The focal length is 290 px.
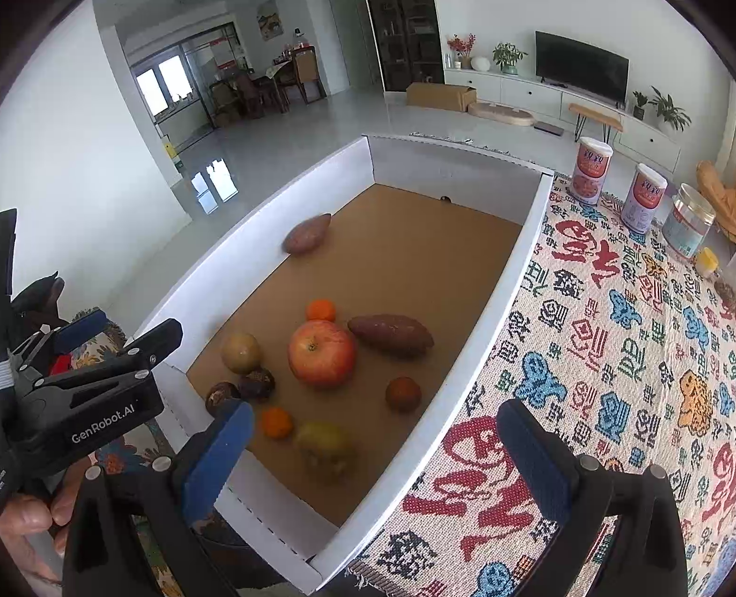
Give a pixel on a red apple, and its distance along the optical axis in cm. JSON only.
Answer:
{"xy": [321, 352], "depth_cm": 24.6}

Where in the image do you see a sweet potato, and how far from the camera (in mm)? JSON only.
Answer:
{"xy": [390, 333], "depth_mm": 263}

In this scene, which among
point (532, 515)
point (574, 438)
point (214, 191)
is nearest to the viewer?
point (532, 515)

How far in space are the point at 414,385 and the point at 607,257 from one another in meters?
0.355

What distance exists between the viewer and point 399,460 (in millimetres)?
144

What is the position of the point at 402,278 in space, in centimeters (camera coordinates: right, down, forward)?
(4.2, -2.5, 34.9)

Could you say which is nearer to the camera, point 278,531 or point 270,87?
point 278,531

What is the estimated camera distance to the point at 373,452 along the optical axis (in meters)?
0.232

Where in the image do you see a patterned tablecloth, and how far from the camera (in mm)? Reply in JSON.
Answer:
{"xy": [603, 347], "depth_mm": 245}

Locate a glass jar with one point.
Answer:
(687, 225)

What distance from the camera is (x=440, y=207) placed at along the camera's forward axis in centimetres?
42.4

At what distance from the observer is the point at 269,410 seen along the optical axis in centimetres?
25.1

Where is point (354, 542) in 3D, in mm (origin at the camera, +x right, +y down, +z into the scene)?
(-8, 134, 117)

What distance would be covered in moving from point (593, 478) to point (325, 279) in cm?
34.9

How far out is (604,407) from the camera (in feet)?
0.678

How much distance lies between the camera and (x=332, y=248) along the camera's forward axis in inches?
15.93

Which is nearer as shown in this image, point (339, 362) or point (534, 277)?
point (339, 362)

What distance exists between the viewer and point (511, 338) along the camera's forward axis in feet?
0.914

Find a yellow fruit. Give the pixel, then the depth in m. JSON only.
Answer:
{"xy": [324, 445], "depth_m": 0.206}

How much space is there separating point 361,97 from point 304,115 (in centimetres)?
76.3

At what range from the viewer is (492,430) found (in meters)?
0.225

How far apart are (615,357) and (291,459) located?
36.8 centimetres
